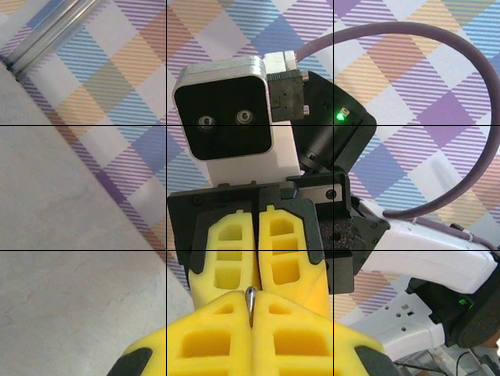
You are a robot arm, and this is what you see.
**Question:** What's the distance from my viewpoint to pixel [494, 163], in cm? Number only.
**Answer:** 68.7

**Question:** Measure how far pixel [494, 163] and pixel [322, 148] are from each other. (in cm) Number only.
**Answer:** 65.5

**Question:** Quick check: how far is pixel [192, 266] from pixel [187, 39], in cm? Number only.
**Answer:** 69.2

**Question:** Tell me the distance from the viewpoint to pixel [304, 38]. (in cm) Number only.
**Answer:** 69.1

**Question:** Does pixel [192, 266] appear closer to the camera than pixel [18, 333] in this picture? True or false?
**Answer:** True.

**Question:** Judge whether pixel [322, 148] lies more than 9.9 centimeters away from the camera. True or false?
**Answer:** True.

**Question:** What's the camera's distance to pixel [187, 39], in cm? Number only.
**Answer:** 71.0

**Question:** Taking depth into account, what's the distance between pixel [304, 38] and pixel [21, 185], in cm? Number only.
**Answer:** 59.4

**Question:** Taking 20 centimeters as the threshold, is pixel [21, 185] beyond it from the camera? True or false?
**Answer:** True.

